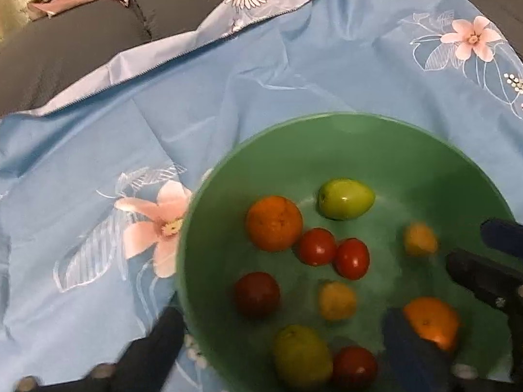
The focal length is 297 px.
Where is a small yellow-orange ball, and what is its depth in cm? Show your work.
Position in the image: (336, 299)
Edge pixels: (336, 281), (336, 321)
Size in pixels = 321 - 281 = 40 px
True size ≈ 2.7 cm
Depth = focal length * true size / size in pixels = 297 * 2.7 / 40 = 20.0 cm
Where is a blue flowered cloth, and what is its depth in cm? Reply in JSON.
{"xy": [44, 187], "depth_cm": 29.2}
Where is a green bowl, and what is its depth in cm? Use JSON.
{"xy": [383, 139], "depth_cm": 20.7}
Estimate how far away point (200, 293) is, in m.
0.158
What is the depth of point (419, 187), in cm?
21.6
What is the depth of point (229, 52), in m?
0.395
